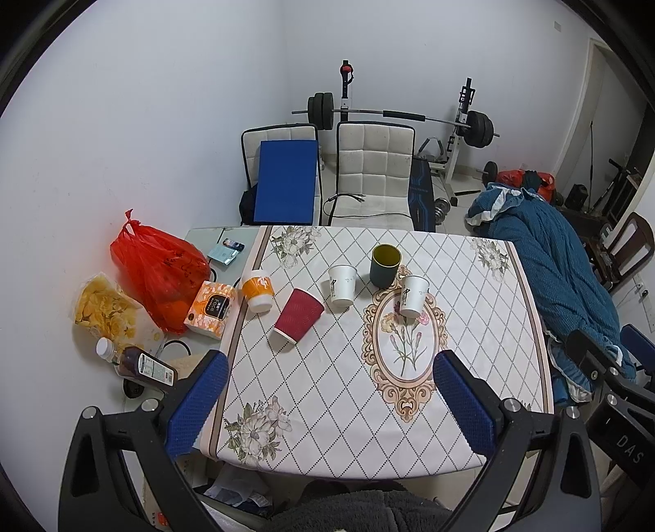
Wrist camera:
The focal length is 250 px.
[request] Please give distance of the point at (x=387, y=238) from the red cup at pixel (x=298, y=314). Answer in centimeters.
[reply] 36.6 centimeters
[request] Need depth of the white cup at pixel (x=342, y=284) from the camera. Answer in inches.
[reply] 22.6 inches
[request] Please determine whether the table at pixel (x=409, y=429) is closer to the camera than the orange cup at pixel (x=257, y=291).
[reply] Yes
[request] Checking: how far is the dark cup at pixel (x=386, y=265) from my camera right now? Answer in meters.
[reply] 0.604 meters
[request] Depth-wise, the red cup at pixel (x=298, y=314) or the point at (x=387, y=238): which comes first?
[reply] The red cup at pixel (x=298, y=314)
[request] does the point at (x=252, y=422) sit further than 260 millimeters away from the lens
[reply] Yes
